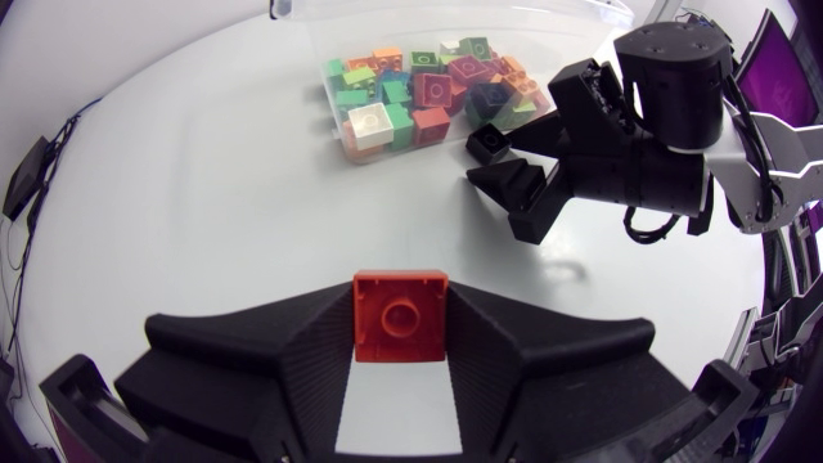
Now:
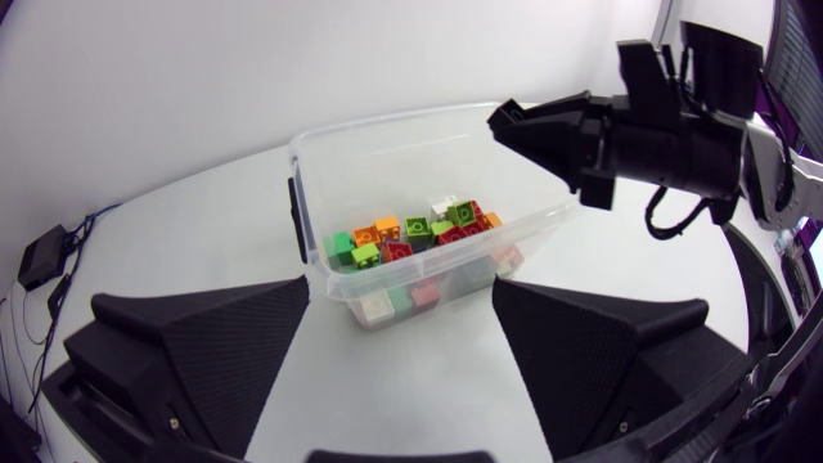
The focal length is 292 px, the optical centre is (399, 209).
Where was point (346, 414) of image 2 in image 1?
[319, 273]
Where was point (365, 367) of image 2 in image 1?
[350, 208]
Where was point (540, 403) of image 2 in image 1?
on the gripper
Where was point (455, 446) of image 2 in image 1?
hidden
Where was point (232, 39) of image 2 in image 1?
out of view
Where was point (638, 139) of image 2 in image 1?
moved
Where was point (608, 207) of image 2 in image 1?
moved
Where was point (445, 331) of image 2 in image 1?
[455, 170]
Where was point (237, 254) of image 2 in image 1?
[213, 101]
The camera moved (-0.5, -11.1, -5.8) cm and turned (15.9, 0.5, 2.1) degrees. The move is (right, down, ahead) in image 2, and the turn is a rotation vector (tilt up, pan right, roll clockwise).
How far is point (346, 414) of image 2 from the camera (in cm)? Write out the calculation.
Same point in image 1: (319, 273)
Lens distortion: too large to triangulate
Estimated depth ≈ 25.6 cm
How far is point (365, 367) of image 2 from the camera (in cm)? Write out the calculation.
Same point in image 1: (350, 208)
Lens distortion: too large to triangulate
Estimated depth ≈ 29.6 cm
